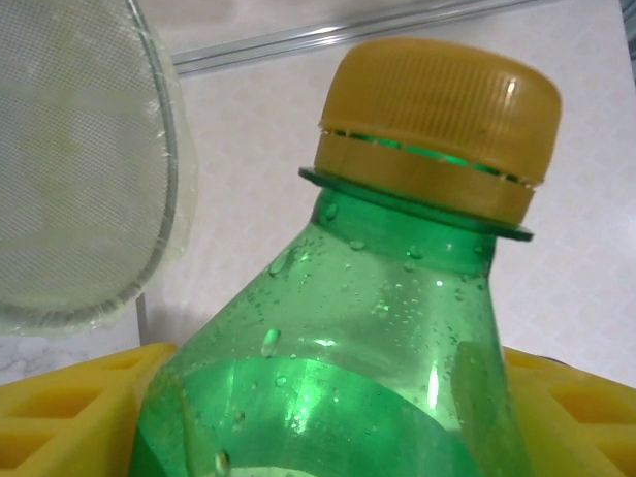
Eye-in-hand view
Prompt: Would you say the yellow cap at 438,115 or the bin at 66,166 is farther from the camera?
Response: the bin

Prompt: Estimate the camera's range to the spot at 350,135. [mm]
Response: ~74mm

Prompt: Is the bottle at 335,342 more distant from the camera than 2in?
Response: yes

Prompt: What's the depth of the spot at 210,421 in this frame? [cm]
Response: ~6.1cm

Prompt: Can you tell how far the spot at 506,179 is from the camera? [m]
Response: ~0.066m

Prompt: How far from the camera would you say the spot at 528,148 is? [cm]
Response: ~6.5cm

